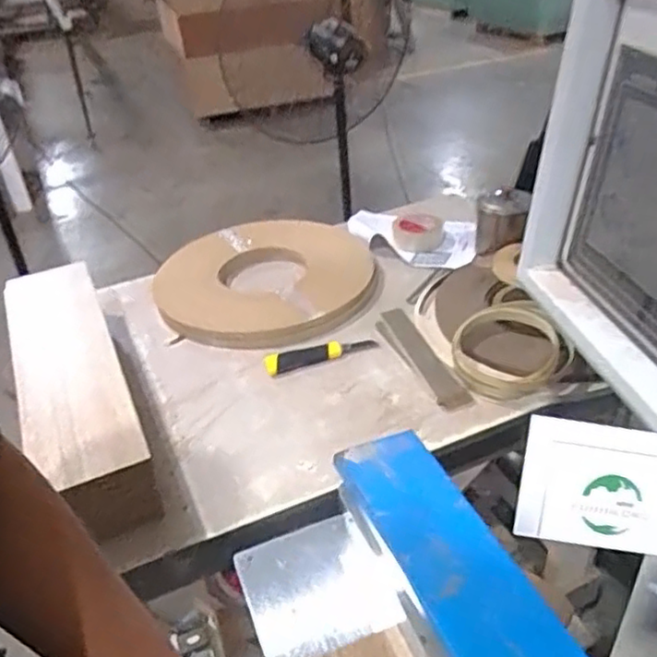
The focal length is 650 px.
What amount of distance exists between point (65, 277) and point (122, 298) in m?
0.159

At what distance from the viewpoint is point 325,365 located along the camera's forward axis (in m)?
1.007

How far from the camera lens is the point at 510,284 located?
3.670 feet

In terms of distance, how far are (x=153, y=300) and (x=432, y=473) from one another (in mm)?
732

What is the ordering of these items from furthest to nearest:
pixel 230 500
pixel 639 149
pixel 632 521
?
pixel 230 500, pixel 639 149, pixel 632 521

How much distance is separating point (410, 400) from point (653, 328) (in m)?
0.480

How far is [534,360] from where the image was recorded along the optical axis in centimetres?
95.6

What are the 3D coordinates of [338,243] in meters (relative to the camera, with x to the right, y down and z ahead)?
(0.019, -0.170, 1.292)

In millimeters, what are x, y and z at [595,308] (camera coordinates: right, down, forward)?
(236, -18, 573)

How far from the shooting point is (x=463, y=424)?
35.21 inches

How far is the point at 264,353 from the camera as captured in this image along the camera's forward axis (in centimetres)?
105.4

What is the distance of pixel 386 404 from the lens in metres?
0.943

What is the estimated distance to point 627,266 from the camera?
522mm

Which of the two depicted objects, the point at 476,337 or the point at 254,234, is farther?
the point at 254,234

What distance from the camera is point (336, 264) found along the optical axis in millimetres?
1280

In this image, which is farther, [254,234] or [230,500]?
[254,234]

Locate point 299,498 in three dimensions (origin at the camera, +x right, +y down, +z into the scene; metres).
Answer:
(-0.036, 0.211, 0.803)

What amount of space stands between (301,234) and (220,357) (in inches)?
14.49

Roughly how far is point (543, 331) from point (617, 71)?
52.7 centimetres

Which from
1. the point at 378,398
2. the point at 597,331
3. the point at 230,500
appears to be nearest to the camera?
the point at 597,331

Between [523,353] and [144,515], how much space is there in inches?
22.90

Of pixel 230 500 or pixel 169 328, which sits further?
pixel 169 328

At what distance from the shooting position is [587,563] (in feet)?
4.531
